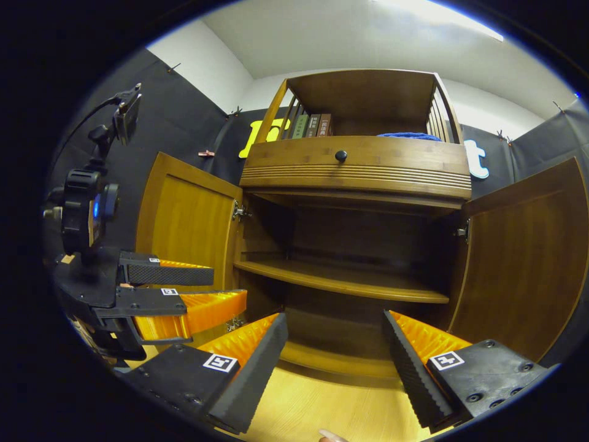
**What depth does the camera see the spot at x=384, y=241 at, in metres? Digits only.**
0.666

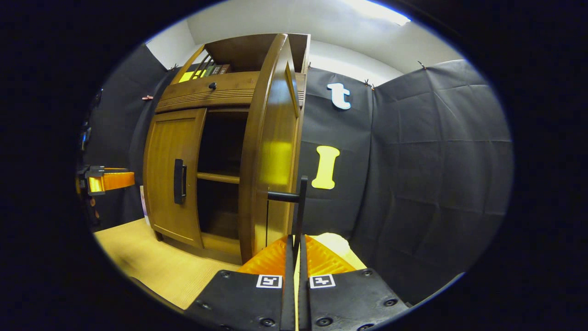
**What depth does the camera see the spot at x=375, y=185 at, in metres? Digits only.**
0.931

